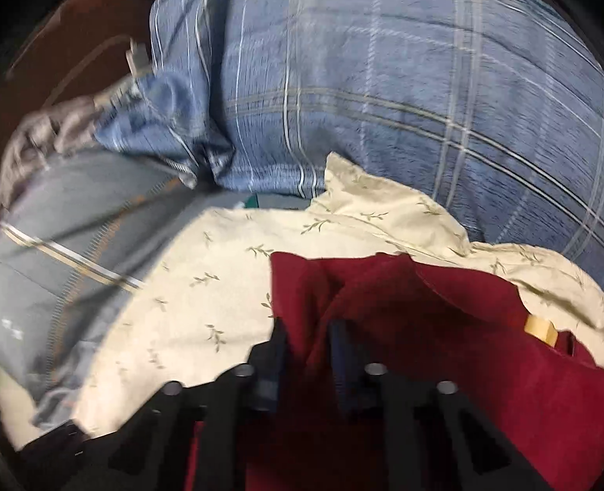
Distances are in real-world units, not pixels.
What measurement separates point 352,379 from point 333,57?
231mm

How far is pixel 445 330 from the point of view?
0.379 ft

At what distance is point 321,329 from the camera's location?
10.7cm

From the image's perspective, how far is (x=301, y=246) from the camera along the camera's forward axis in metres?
0.191

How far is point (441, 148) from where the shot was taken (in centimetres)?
15.7

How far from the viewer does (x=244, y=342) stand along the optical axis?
0.150m

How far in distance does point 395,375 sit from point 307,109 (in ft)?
0.700

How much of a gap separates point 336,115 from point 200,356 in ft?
0.723

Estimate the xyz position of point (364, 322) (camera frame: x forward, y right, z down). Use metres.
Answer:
(0.114, 0.032, 0.038)

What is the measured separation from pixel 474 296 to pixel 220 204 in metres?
0.287

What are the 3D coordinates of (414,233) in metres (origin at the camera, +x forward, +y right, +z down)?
(0.187, 0.095, -0.011)

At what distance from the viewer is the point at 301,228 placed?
0.663 ft

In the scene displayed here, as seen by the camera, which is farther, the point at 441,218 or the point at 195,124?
the point at 195,124

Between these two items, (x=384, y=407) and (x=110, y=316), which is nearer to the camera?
(x=384, y=407)

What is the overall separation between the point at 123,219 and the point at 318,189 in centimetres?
23.2

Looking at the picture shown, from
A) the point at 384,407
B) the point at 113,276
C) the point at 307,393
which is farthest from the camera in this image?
the point at 113,276

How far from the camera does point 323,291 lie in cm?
12.9

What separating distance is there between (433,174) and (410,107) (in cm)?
5.8

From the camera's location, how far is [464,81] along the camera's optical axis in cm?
12.0

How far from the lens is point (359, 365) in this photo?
76mm

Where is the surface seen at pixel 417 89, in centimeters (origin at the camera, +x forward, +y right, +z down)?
(14.5, 9.0, -12.5)

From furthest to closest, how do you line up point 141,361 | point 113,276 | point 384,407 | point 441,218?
point 113,276, point 441,218, point 141,361, point 384,407

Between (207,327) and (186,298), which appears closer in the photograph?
(207,327)
